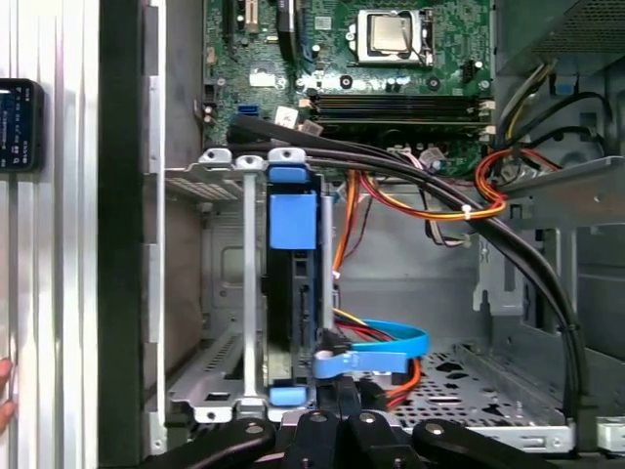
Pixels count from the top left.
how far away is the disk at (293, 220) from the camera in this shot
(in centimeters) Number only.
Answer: 18.3
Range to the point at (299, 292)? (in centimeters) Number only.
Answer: 18.8
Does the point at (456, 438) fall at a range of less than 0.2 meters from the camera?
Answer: Yep.
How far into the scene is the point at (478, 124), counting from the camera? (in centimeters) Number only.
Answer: 29.1
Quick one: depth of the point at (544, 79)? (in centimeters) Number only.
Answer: 31.2
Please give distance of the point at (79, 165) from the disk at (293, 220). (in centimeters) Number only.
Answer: 25.8
